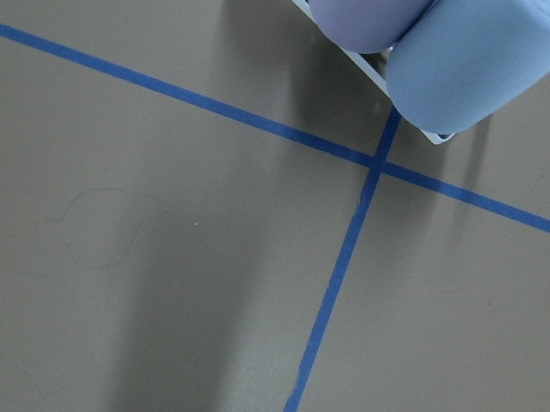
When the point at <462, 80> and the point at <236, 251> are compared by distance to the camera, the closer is the point at <462, 80>.
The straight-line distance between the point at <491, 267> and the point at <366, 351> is 5.0 inches.
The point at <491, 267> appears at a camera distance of 13.1 inches.
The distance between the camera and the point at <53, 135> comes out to 13.0 inches.
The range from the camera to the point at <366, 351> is 12.9 inches.
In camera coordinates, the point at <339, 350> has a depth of 12.9 inches.
